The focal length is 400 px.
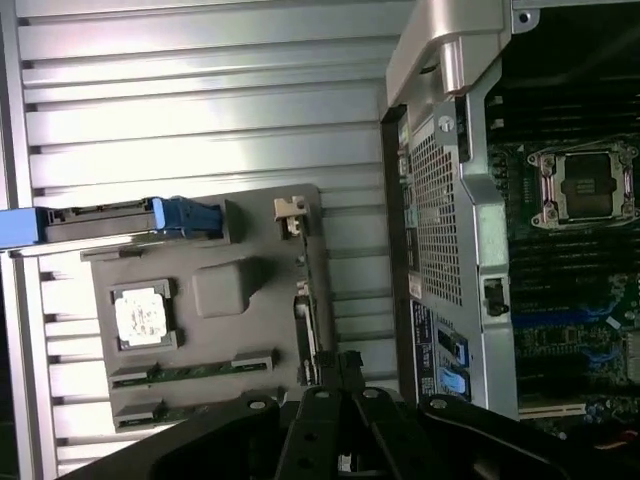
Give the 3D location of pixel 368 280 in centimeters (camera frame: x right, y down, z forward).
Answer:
(4.7, 3.4, 37.5)

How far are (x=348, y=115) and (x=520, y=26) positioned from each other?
0.182 m

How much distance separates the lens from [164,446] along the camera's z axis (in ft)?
0.269

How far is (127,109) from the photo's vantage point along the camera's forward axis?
369 mm

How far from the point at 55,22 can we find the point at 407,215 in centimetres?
37.5

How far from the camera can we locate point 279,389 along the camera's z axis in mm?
365

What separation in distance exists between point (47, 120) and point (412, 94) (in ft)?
1.098

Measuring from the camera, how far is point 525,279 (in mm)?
358

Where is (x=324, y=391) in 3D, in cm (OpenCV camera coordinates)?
(0.2, 4.2, 11.3)

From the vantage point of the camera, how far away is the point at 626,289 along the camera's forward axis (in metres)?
0.360

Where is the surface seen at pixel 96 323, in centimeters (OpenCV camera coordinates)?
(-21.1, 7.5, 37.0)

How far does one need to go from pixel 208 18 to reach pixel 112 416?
38.6 cm

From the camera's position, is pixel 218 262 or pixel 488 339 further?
pixel 218 262

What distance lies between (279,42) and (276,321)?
0.261 metres

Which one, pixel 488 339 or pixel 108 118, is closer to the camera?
pixel 488 339

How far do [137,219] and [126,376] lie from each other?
0.632 ft

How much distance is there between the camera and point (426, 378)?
35.9 centimetres

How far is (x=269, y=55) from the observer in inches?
14.52

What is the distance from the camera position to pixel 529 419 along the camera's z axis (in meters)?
0.360

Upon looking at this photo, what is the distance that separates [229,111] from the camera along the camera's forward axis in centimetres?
37.0
